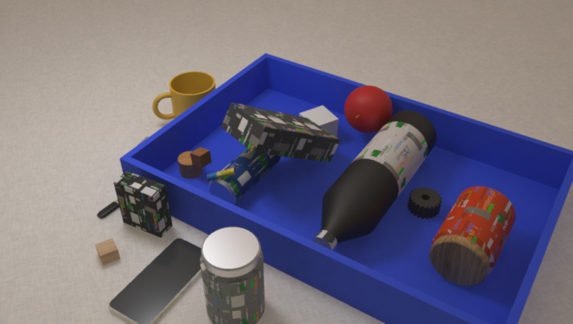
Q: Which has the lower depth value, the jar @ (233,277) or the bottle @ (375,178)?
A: jar
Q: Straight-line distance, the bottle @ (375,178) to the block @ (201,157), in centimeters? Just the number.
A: 28.1
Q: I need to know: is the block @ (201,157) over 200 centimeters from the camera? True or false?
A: False.
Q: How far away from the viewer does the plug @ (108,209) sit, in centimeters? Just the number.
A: 89.5
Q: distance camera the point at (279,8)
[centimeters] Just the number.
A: 148.8
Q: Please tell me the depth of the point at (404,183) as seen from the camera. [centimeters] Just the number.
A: 87.9
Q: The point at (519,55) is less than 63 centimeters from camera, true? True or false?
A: False.
